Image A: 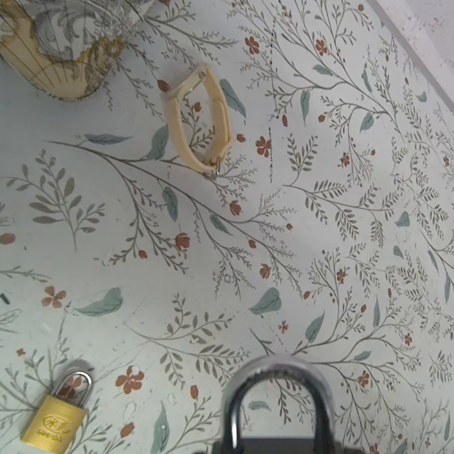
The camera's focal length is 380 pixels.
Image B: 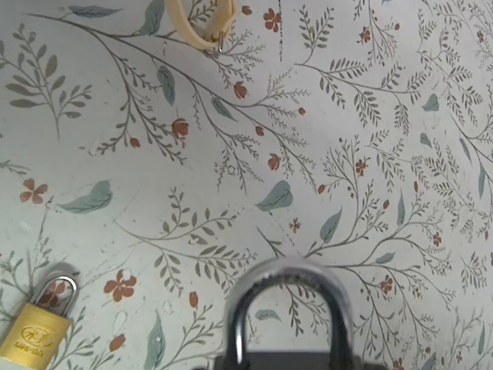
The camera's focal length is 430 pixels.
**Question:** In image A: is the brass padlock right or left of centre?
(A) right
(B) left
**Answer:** (B)

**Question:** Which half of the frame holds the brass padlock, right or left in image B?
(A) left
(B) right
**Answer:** (A)

